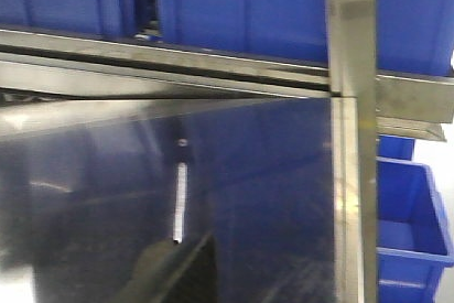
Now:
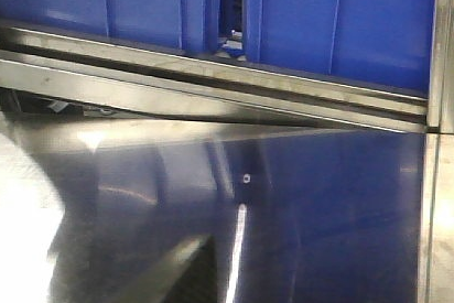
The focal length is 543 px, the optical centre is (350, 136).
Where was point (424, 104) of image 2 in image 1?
[327, 73]
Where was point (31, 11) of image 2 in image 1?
out of view
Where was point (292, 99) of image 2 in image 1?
[208, 75]
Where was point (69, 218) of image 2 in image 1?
[3, 183]
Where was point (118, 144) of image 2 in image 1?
[44, 122]
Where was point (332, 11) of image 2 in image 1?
out of view
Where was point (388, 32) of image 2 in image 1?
[291, 11]
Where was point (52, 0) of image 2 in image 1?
out of view
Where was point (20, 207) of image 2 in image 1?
out of view
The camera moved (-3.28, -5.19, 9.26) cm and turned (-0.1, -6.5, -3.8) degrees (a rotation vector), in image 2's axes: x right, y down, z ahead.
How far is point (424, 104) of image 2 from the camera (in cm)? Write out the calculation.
In image 1: (327, 73)
Lens distortion: small
With the camera's turn undone = (327, 73) rotated by (0.1, 6.5, 3.8) degrees = (393, 73)
Shift in x = 393 - 424 = -31 px
Pixels from centre = 393 - 350 = 43 px
Depth = (focal length * move right - pixels from centre * move ahead) / shift = (543 * (-3.28) - 43 * 9.26) / (-31) = (-1781.04 - 398.18) / (-31) = -2179.22 / (-31) = 70.3 cm
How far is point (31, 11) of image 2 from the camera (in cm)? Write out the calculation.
In image 1: out of view, so can't triangulate
Estimated depth ~ 74.8 cm
